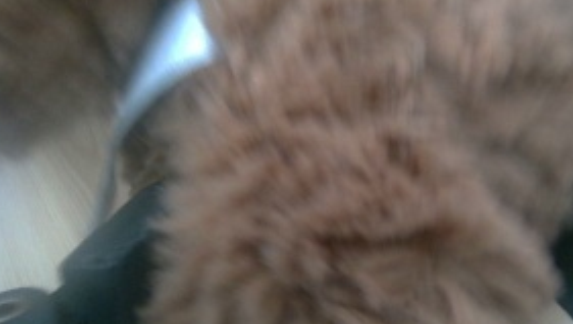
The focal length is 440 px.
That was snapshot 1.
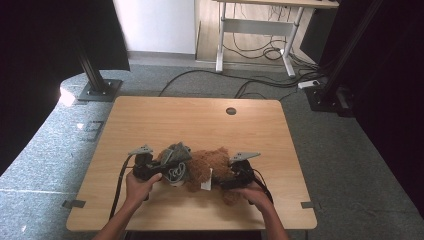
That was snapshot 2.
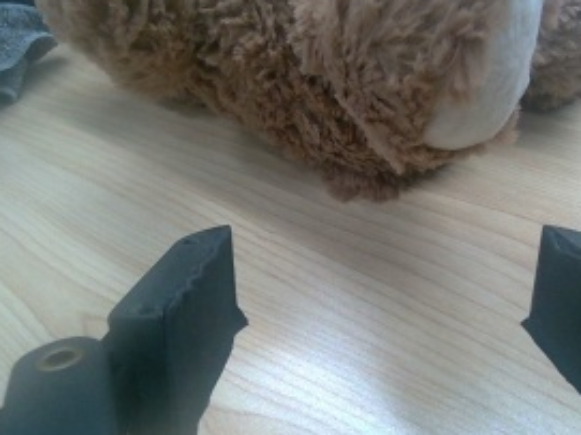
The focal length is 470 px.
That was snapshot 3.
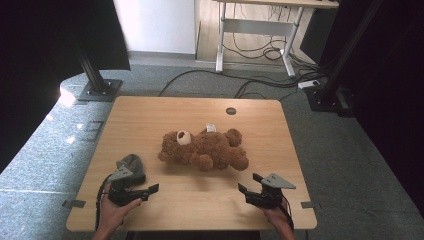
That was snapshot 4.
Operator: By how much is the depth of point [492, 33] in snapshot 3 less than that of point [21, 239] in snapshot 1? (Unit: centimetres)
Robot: 9.0 centimeters
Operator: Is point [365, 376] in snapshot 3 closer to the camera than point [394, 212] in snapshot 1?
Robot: no
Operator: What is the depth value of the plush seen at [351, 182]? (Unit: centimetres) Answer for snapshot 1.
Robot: 7.2 centimeters
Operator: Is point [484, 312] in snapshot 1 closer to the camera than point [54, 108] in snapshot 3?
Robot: yes
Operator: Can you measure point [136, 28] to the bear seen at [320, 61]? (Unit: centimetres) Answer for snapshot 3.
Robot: 11.2 centimeters
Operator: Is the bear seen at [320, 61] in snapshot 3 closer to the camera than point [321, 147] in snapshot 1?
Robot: no
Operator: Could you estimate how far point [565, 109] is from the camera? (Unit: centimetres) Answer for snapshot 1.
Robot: 7.2 centimeters
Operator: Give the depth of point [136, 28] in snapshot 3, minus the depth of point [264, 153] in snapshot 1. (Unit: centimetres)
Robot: 16.8 centimeters
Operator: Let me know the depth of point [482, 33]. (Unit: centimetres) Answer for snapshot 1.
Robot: 7.3 centimeters
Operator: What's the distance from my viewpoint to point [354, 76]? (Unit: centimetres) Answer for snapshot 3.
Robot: 17.4 centimeters
